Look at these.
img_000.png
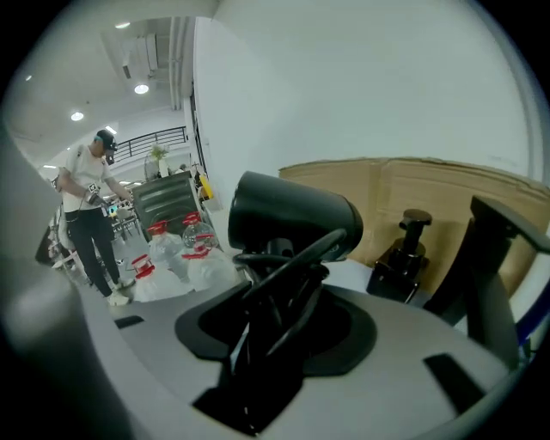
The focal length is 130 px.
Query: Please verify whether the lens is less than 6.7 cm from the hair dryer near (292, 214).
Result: Nope
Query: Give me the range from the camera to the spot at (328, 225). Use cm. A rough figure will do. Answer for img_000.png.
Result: 10 cm
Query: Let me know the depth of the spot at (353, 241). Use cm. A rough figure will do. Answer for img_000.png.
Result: 11 cm
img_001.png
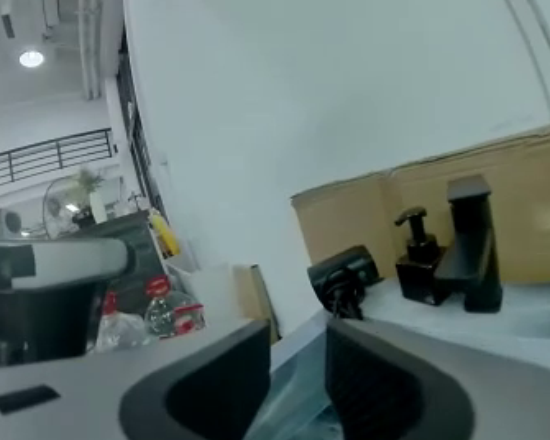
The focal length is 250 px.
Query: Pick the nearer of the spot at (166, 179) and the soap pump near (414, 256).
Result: The soap pump near (414, 256)
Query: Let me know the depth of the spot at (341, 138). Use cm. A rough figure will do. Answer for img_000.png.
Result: 23 cm
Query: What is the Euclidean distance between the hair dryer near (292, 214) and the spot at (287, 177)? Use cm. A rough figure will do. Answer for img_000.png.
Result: 31 cm
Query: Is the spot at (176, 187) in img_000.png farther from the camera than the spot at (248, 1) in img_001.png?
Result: Yep
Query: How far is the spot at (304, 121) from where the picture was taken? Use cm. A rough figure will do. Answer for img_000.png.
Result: 28 cm
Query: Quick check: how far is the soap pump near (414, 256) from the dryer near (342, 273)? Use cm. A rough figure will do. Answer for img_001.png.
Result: 12 cm
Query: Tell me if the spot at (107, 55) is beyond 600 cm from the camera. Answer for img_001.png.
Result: Nope
